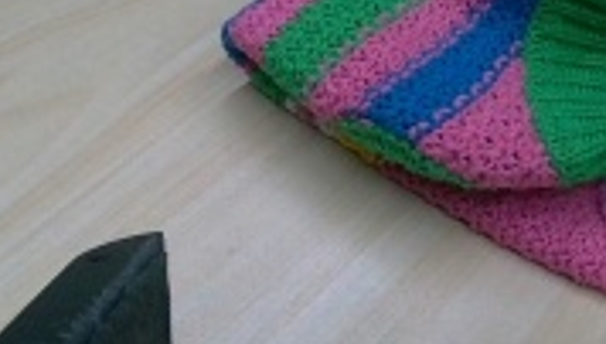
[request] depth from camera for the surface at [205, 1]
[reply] Looks like 23.4cm.
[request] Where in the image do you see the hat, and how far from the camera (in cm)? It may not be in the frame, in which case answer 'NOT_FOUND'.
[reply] [485, 83], 16.7cm
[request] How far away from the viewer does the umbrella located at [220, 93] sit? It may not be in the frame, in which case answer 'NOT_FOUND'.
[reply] NOT_FOUND
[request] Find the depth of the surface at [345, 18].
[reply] 18.5cm, roughly.
